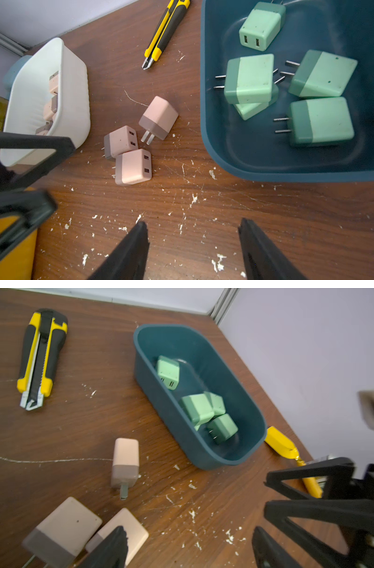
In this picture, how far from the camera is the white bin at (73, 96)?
30.5 centimeters
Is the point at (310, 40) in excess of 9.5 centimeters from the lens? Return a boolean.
True
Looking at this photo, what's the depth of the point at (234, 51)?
24.1 centimeters
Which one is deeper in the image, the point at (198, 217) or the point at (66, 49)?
The point at (66, 49)
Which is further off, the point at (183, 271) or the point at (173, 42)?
The point at (173, 42)
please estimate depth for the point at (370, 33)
14.9 centimeters
